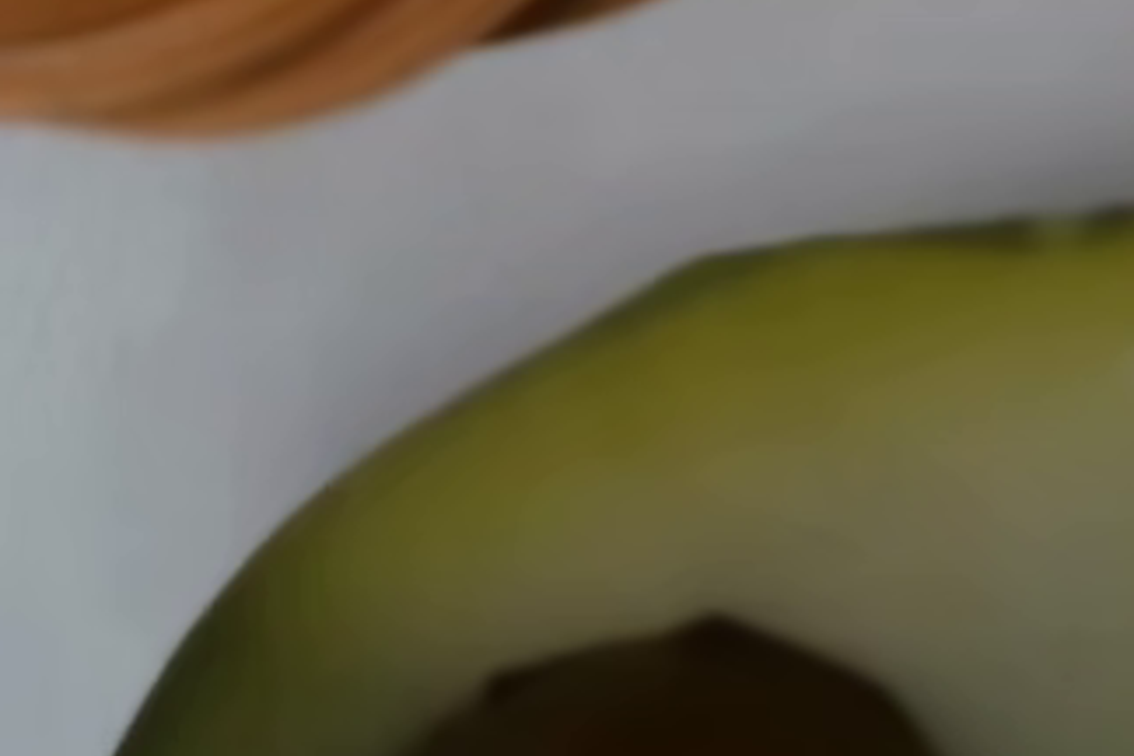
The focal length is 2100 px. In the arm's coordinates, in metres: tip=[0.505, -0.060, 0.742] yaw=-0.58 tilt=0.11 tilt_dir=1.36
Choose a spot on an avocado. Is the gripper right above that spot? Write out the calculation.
Avocado: at (936, 565)
Where the gripper would land: (733, 665)
Error right in the image ≈ 0.011 m
Error up in the image ≈ 0.007 m
Image right, in the arm's axes = (cos(yaw), sin(yaw)) = (cos(-0.58), sin(-0.58)) = (0.836, -0.548)
Image up, in the arm's axes = (-sin(yaw), cos(yaw)) = (0.548, 0.836)
Move = error right · image right + error up · image up = 0.011 · (0.836, -0.548) + 0.007 · (0.548, 0.836) = (0.013, 0.000) m
Target = tip + move = (0.505, -0.060) + (0.013, 0.000) = (0.518, -0.060) m
Length of the move = √(0.013² + 0.000²) = 0.013 m
Lined up (within 0.02 m)? 0.013 < 0.02, so yes
